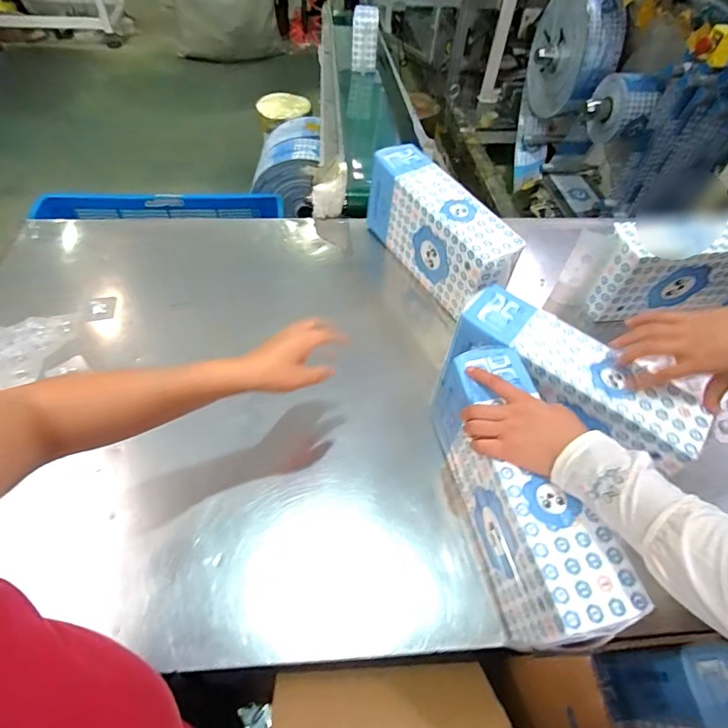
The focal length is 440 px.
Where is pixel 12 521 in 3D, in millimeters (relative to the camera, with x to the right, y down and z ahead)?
(-429, 192, 538)

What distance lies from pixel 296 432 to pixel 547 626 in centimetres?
39.9

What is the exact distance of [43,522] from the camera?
0.546 m

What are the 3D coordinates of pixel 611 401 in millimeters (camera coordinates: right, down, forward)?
(304, 46, 541)

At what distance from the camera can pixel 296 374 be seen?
498 millimetres

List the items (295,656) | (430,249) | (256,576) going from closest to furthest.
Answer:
(295,656)
(256,576)
(430,249)

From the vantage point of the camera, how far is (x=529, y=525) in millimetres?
444

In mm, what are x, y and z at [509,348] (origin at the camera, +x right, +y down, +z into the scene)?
(191, -20, 579)

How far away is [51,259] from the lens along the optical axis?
2.956 ft

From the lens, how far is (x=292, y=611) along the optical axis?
53.8cm

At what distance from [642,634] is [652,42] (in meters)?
2.141

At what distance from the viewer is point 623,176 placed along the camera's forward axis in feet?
5.553

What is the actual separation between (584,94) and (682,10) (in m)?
0.726

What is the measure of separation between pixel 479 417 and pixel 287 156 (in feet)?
5.313

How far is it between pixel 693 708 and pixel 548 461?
1.079 ft

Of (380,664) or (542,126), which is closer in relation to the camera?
(380,664)

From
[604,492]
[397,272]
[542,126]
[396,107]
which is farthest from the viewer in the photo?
[542,126]

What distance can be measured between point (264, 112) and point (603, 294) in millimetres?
2256

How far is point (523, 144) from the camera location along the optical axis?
7.849ft

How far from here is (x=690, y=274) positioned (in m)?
0.753

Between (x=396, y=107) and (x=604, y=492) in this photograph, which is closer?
(x=604, y=492)

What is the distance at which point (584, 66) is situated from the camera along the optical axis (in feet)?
6.395

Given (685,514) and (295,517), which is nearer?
(685,514)
